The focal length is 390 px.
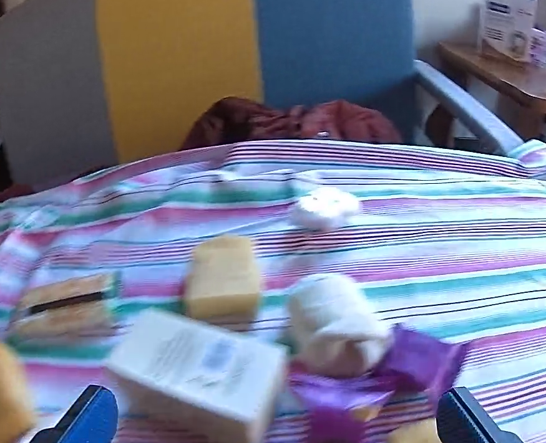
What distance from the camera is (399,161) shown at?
45.0 cm

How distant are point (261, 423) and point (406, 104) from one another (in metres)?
0.86

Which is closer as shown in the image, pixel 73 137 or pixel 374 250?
pixel 374 250

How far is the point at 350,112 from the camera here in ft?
2.33

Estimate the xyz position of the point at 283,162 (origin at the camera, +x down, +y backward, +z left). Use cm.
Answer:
(-6.7, -43.4, -1.2)

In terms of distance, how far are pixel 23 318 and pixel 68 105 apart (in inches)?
30.47

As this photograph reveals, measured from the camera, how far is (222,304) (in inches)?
10.53

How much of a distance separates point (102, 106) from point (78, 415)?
36.56 inches

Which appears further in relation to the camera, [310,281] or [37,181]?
[37,181]

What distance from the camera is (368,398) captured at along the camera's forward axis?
0.18 m

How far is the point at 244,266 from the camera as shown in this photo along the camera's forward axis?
0.28 m

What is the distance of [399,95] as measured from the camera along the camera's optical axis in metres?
0.86

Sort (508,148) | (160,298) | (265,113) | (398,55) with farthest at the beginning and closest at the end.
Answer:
(398,55)
(265,113)
(508,148)
(160,298)

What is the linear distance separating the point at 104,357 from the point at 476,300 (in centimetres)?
30.2

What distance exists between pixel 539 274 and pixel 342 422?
0.25 meters

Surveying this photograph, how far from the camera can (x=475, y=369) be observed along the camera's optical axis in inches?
9.14

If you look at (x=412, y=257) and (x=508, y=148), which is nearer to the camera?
(x=412, y=257)

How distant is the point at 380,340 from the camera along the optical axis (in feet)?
0.73

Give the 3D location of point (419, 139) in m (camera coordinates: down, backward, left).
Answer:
(-0.226, -0.951, -0.382)

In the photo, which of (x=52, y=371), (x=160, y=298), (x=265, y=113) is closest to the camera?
(x=52, y=371)

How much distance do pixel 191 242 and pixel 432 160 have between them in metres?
0.31

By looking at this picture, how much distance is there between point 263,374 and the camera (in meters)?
0.19

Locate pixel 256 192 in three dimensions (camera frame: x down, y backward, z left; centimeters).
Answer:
(-3.1, -39.8, 1.7)
